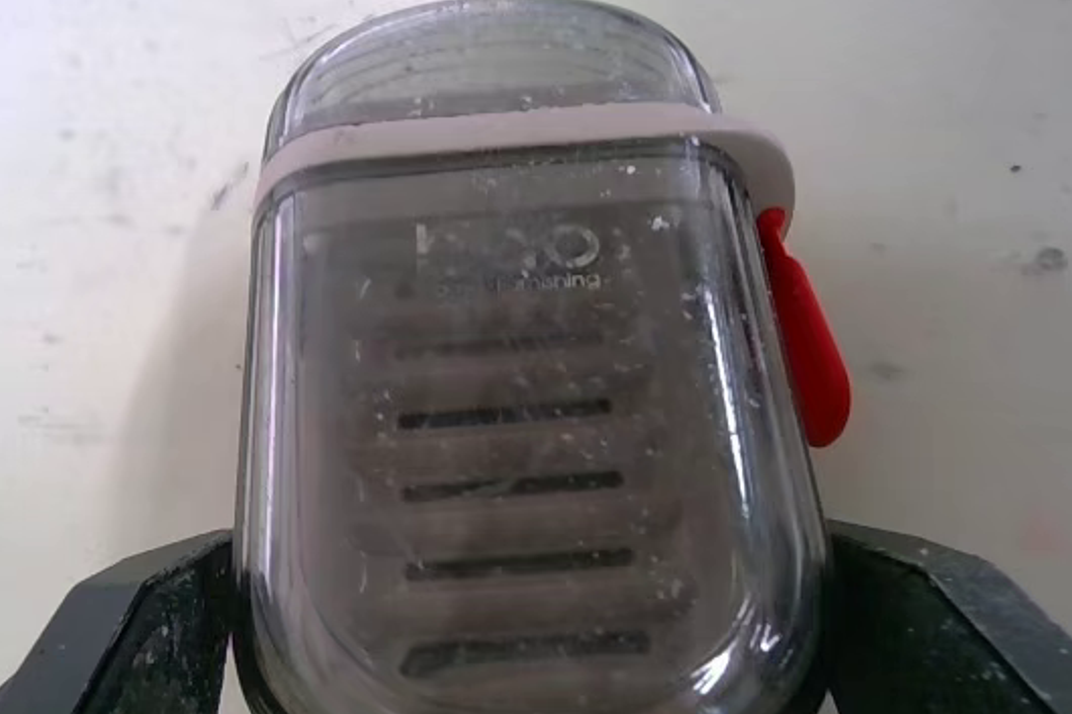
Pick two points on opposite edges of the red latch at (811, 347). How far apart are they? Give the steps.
Actual size: about 3.2 cm
Edges: (776, 211), (836, 440)
Size in the image = sqrt((836 - 776)^2 + (440 - 211)^2) = 237 px
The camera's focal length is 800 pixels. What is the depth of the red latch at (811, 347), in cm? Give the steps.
Distance = focal length * actual size / size in the image = 800 * 3.2 / 237 = 10.8 cm
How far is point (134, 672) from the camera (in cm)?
7.0
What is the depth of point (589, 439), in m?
0.086
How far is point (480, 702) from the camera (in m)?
0.078
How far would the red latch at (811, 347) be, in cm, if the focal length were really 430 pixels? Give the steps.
Distance = focal length * actual size / size in the image = 430 * 3.2 / 237 = 5.8 cm
